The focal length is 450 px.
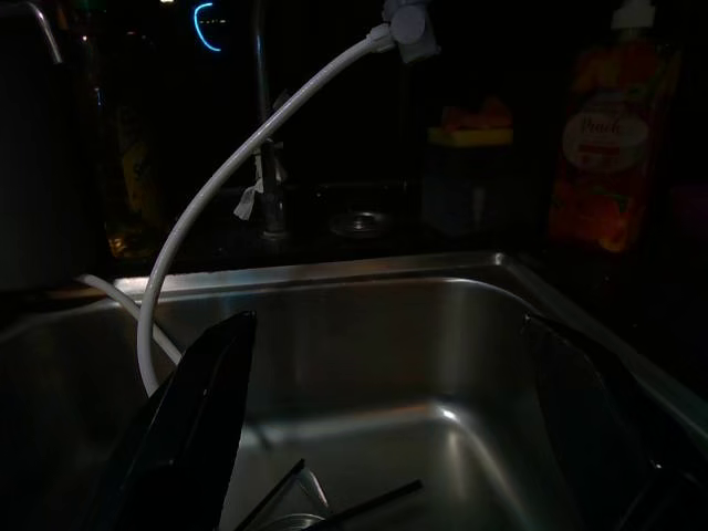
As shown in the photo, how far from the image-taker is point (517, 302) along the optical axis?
447mm

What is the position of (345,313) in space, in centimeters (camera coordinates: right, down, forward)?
(-0.8, 5.9, 48.2)

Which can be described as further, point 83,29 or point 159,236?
point 159,236

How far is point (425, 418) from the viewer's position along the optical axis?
52.2 centimetres

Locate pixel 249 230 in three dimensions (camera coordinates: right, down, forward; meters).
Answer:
(-0.124, -0.033, 0.540)

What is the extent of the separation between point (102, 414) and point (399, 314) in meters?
0.324

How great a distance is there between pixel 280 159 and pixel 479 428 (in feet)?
1.178

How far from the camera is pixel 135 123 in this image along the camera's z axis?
44.6 centimetres

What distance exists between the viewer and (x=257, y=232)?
53.1 centimetres

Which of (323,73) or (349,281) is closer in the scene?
(323,73)

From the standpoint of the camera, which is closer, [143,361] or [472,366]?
[143,361]

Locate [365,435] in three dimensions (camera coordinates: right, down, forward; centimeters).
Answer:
(1.4, 20.2, 51.2)

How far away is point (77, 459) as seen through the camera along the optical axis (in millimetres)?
448

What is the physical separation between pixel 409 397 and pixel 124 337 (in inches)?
12.48

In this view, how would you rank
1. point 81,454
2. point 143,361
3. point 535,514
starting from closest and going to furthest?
point 143,361 → point 535,514 → point 81,454

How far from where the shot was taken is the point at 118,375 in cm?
45.7

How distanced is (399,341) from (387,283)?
0.234 feet

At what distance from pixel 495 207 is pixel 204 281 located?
0.330m

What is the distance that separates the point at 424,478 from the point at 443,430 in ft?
0.206

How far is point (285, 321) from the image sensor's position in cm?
47.6

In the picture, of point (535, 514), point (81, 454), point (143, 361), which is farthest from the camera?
point (81, 454)

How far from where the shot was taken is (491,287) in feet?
1.553

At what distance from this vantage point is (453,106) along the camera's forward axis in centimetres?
51.5
